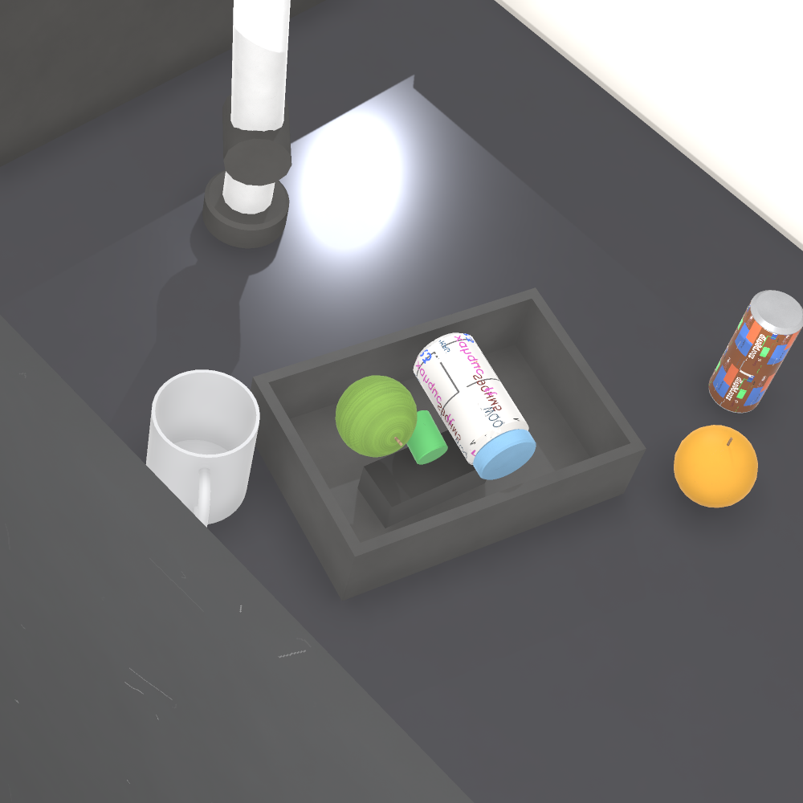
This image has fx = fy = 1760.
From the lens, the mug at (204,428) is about 5.2ft away.
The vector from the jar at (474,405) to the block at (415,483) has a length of 0.3ft.
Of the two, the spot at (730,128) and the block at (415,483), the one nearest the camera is the block at (415,483).
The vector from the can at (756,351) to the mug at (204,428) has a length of 1.7ft.
